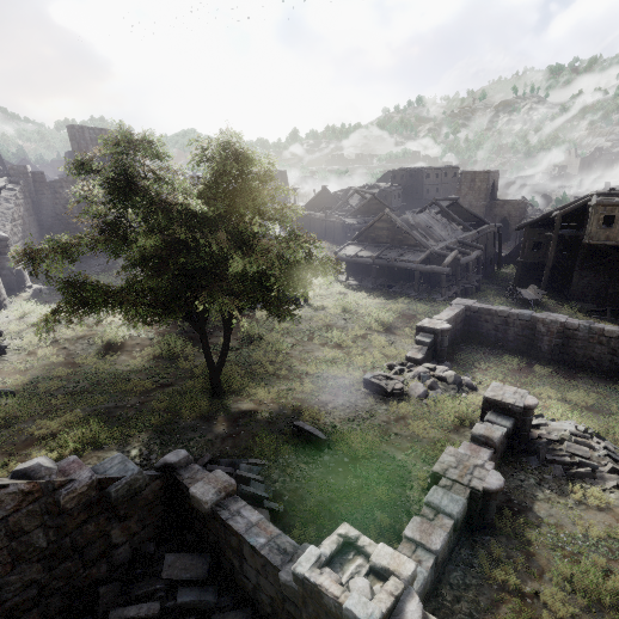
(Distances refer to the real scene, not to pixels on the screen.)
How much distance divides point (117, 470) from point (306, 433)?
6.44m

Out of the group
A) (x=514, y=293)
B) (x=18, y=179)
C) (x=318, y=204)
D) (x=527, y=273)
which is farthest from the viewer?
(x=318, y=204)

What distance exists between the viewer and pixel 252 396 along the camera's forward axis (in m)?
15.8

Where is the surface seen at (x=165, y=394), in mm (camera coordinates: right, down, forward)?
(-5805, 3498, 15626)

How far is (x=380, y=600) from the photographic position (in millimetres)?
4957

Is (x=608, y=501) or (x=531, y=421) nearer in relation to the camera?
(x=608, y=501)

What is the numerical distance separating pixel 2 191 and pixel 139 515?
109ft

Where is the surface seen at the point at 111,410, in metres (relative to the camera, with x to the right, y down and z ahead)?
(-7.34, 3.79, 14.42)

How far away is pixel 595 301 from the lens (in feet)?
104

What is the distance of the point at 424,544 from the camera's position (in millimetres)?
7731

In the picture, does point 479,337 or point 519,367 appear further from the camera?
point 479,337

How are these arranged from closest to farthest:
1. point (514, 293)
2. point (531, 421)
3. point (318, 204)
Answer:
point (531, 421)
point (514, 293)
point (318, 204)

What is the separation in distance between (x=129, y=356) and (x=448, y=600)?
16.5 meters

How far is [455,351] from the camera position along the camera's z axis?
21.4m

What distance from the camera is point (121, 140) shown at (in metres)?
10.6

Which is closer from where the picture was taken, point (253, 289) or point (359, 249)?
point (253, 289)

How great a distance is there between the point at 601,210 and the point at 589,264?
4.63m

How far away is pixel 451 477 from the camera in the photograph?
954 centimetres

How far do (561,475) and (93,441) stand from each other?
15059mm

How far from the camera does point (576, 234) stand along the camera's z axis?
1230 inches

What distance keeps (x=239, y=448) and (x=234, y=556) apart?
5.12m

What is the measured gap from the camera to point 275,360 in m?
19.5

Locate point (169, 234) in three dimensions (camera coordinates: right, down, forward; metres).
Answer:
(-4.11, -2.17, 11.55)
